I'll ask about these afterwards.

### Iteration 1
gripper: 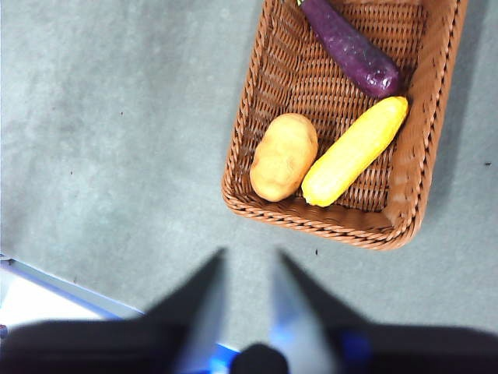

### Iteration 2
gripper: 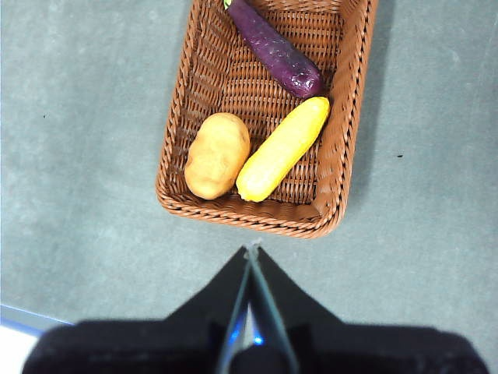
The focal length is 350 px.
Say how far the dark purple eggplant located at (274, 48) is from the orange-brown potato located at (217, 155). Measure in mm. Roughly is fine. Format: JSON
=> {"estimate_mm": 130}
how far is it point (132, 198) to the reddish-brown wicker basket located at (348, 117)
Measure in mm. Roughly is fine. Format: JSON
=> {"estimate_mm": 274}
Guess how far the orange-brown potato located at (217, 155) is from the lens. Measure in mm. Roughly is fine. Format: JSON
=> {"estimate_mm": 347}
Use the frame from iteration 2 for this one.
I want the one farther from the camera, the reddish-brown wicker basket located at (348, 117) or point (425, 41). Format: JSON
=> {"estimate": "point (425, 41)"}
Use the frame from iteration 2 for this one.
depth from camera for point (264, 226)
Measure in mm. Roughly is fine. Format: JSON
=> {"estimate_mm": 330}
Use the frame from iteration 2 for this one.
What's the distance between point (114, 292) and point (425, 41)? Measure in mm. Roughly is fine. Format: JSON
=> {"estimate_mm": 457}
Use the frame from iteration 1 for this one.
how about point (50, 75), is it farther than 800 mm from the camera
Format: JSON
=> {"estimate": false}
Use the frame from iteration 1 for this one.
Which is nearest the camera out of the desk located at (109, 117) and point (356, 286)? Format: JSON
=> {"estimate": "point (356, 286)"}
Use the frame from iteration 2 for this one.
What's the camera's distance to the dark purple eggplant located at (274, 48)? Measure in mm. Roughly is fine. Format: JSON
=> {"estimate_mm": 370}
